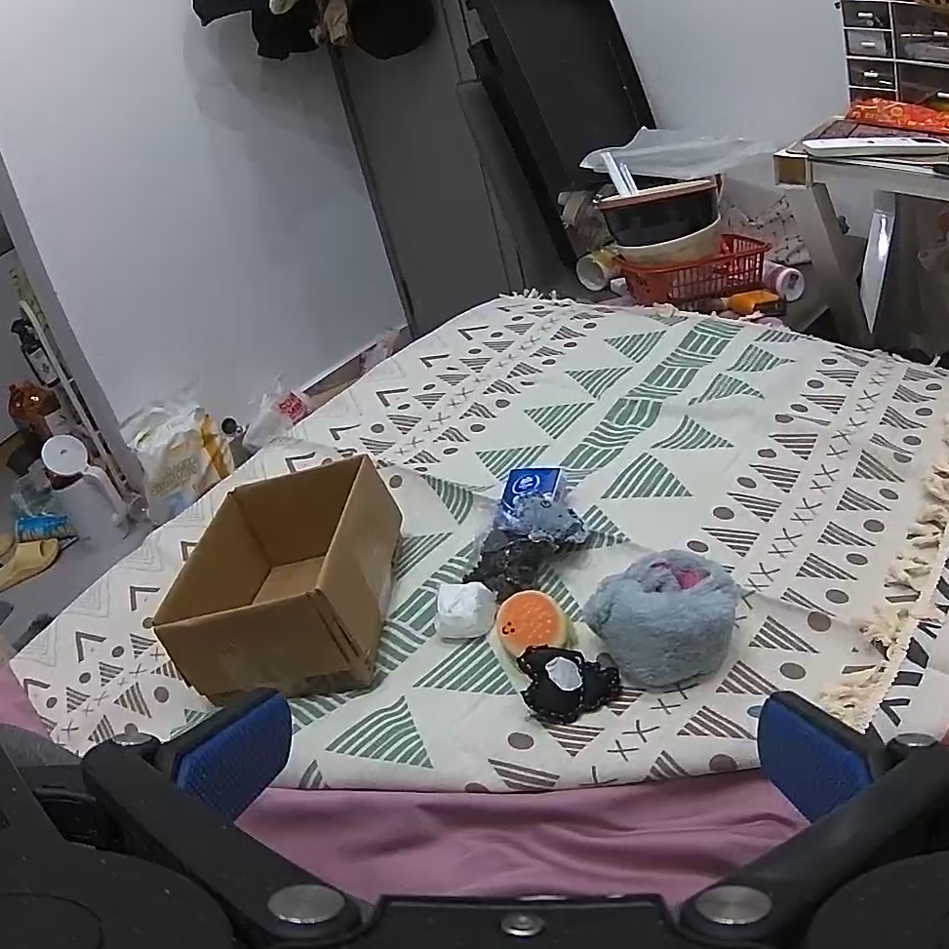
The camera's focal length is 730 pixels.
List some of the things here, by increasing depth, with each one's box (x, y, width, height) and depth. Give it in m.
orange round object: [495, 590, 77, 68]; 0.514 m
white crumpled tissue: [436, 582, 61, 59]; 0.541 m
blue packet: [498, 467, 68, 51]; 0.625 m
cardboard box: [153, 457, 249, 242]; 0.666 m
red plastic basket: [621, 234, 149, 71]; 0.924 m

